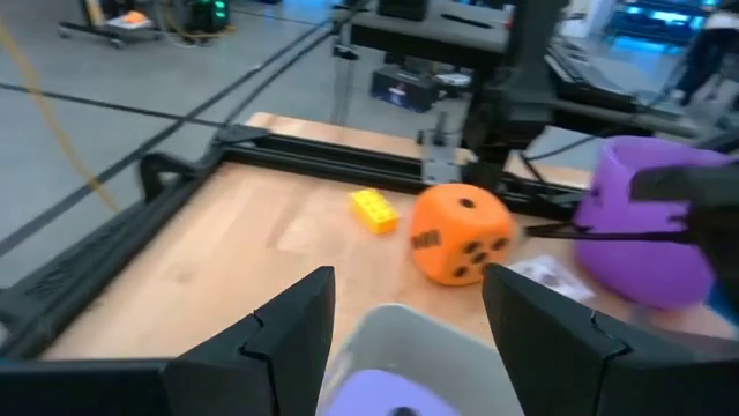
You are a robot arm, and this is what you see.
Question: Does the TCP fall short of the orange die after 30 centimetres along its heading? Write 1 for yes and 0 for no.
Answer: 0

Question: how far left-right is the orange die relative to the hand
Give it in cm. No need to be exact. Say it as you would aloud.
Answer: Seven centimetres right.

